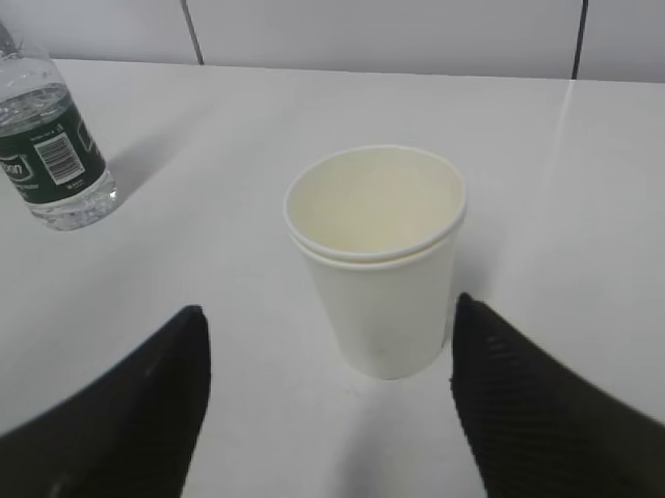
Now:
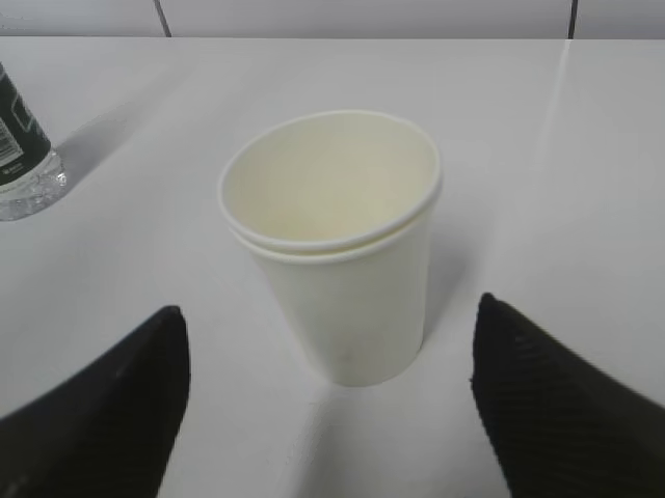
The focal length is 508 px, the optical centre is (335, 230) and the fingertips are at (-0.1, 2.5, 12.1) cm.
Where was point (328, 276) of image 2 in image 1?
[370, 281]
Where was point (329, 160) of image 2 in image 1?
[370, 185]
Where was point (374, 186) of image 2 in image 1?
[407, 209]
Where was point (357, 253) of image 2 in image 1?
[395, 264]
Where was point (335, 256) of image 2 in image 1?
[376, 266]
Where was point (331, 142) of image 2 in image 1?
[373, 171]
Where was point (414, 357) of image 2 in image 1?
[436, 355]
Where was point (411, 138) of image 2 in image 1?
[443, 170]
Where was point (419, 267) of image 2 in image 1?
[445, 275]
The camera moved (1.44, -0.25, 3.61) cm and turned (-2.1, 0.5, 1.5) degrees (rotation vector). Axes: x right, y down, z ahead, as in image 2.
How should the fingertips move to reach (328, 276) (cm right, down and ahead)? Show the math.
In image 1: (370, 281)
Lens distortion: small
Without the rotation = (370, 281) rotated by (2.1, -0.5, -1.5) degrees = (367, 261)
Disparity in x = 367 - 328 = 39 px
Pixels from centre = 367 - 335 = 32 px
Depth = (focal length · move right - pixels from centre · move ahead) / disparity = (508 · 1.44 - 32 · 3.61) / 39 = (731.52 - 115.52) / 39 = 616 / 39 = 15.8 cm
Right of the camera = (x - centre x) · depth / focal length = (328 - 335) · 15.8 / 508 = -0.2 cm
Down from the camera = (y - centre y) · depth / focal length = (276 - 230) · 15.8 / 508 = 1.4 cm
Offset = (right, down, depth) - fingertips = (-0.2, 1.4, 15.8) - (-0.1, 2.5, 12.1) = (-0.1, -1.1, 3.7) cm
Would the fingertips close on that exact spot? no
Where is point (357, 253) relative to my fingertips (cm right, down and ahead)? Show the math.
In image 1: (395, 264)
Lens distortion: small
Without the rotation = (395, 264) rotated by (2.1, -0.5, -1.5) degrees = (391, 244)
Disparity in x = 391 - 357 = 34 px
Pixels from centre = 391 - 335 = 56 px
Depth = (focal length · move right - pixels from centre · move ahead) / disparity = (508 · 1.44 - 56 · 3.61) / 34 = (731.52 - 202.16) / 34 = 529.36 / 34 = 15.6 cm
Right of the camera = (x - centre x) · depth / focal length = (357 - 335) · 15.6 / 508 = 0.7 cm
Down from the camera = (y - centre y) · depth / focal length = (253 - 230) · 15.6 / 508 = 0.7 cm
Offset = (right, down, depth) - fingertips = (0.7, 0.7, 15.6) - (-0.1, 2.5, 12.1) = (0.8, -1.8, 3.5) cm
Would the fingertips close on that exact spot? no
